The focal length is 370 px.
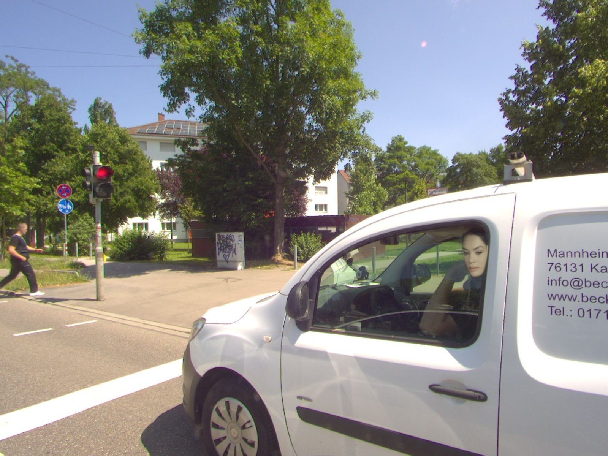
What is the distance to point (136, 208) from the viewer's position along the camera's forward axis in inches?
1166

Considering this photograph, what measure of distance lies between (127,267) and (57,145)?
2432cm

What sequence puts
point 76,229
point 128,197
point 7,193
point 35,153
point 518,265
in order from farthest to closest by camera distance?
point 35,153
point 128,197
point 76,229
point 7,193
point 518,265

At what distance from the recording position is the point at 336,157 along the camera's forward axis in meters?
16.9

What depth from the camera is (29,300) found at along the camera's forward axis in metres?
9.42

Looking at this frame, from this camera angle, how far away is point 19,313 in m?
7.77

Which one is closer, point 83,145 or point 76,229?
point 76,229

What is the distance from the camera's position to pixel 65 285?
1104cm

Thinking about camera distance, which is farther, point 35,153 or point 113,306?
point 35,153

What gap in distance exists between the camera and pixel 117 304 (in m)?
8.33

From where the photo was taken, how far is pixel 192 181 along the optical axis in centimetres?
1728

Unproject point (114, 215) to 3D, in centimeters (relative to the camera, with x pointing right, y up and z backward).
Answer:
(-1535, 94, -3110)

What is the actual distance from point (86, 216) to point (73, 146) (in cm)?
1194

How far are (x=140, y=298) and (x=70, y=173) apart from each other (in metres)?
29.4

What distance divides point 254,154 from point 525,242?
1482cm

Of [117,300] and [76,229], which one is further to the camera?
[76,229]

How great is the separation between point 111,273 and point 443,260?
14.2 m

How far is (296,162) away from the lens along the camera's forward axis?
16887 millimetres

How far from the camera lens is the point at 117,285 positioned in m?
10.8

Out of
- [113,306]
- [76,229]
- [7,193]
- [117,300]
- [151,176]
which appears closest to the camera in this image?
[113,306]

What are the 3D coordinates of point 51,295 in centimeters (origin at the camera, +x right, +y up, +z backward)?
(-641, -165, -978)

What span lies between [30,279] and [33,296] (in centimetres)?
48

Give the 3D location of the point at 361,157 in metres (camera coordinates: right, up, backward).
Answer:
(2.90, 3.36, -18.40)
